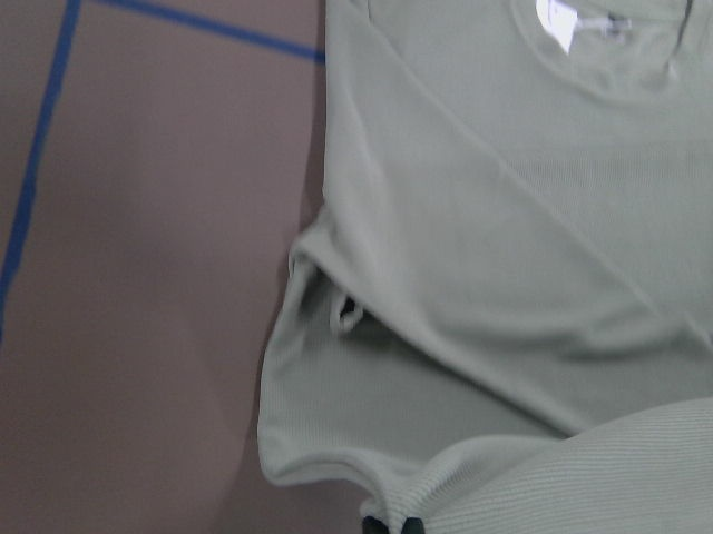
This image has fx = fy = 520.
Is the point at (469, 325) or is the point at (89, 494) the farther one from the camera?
the point at (469, 325)
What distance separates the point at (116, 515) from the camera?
roughly 34.1 centimetres
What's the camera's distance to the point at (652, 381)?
roughly 43.9 centimetres
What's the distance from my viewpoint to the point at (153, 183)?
roughly 36.6 centimetres
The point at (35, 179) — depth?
roughly 34.9 centimetres
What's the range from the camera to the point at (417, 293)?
roughly 40.0 centimetres
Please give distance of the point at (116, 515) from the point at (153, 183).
roughly 22.6 centimetres
